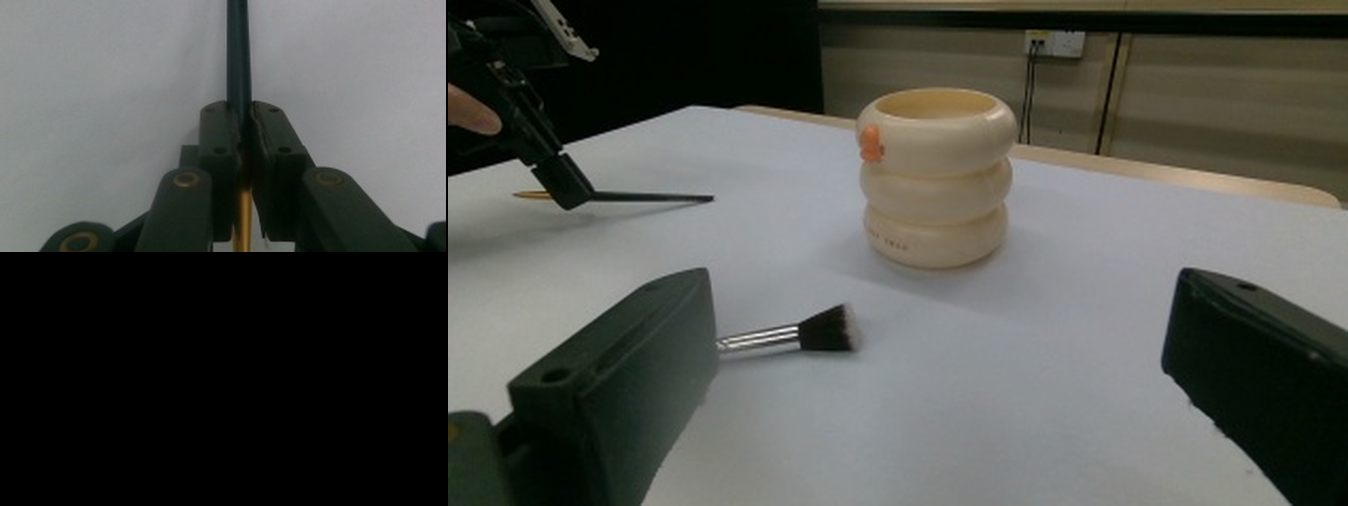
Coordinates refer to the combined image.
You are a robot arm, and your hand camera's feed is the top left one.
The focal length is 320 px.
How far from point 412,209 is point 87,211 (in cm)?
13.8

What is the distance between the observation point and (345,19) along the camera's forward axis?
0.135 meters

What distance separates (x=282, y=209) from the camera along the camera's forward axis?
75 millimetres

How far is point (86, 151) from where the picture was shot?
0.387ft

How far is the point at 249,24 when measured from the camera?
0.127 meters

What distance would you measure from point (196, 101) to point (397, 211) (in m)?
0.101

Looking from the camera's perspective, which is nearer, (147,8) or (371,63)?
(147,8)

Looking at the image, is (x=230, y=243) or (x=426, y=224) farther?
(x=426, y=224)

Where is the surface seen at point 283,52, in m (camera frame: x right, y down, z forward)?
(0.025, -0.030, 0.131)

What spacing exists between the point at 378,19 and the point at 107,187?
0.432 ft

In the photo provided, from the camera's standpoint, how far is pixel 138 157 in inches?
4.81

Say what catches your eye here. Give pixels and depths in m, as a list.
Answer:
- slim black stick (236,19): 0.121 m

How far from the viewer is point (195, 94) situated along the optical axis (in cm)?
12.5

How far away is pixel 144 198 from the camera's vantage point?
0.124 m

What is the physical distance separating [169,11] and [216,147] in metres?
0.072

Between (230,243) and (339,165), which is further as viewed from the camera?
(339,165)

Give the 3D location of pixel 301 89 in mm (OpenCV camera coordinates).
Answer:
(32, -15, 134)

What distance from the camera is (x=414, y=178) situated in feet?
0.483
